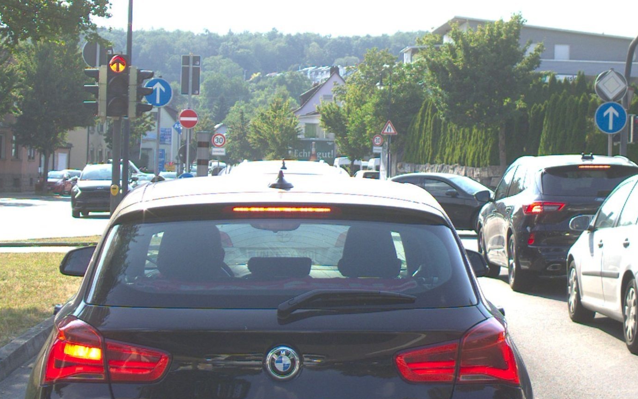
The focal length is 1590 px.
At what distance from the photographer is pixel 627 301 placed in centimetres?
1330

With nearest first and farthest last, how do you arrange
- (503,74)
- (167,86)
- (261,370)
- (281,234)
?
(261,370) < (281,234) < (167,86) < (503,74)

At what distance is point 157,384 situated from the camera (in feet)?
16.1

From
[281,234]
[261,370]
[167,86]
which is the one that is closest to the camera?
[261,370]

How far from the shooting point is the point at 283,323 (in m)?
4.96

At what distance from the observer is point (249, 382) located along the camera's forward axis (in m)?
4.85

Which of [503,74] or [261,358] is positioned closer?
[261,358]

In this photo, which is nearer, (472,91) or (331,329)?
(331,329)

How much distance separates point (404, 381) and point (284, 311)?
0.43 meters

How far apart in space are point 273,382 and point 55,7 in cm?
1481

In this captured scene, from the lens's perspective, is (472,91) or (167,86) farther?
(472,91)

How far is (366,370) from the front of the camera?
4.92 metres

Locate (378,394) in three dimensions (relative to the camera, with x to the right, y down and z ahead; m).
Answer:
(0.18, 0.59, 4.90)

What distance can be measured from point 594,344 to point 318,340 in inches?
355

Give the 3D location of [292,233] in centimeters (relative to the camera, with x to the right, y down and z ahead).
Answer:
(-9, 11, 511)

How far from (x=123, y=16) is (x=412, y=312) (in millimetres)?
12340

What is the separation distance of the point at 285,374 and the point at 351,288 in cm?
40

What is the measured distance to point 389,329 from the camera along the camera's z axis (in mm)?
4969

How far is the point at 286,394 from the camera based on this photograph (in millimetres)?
4770

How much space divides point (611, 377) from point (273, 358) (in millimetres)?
6972

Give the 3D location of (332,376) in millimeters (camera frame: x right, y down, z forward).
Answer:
(41, 536, 4871)

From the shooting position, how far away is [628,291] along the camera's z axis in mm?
13212

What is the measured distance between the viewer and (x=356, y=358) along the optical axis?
4.91 metres
